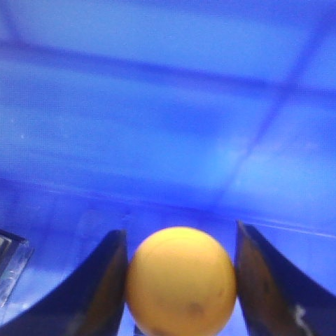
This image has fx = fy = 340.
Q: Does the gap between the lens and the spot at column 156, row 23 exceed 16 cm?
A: No.
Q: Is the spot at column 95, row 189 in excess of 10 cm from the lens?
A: Yes.
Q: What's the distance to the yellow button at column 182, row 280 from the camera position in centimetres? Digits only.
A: 10.4
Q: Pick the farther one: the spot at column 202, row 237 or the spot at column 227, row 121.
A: spot at column 202, row 237
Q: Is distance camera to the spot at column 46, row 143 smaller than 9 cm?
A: No.
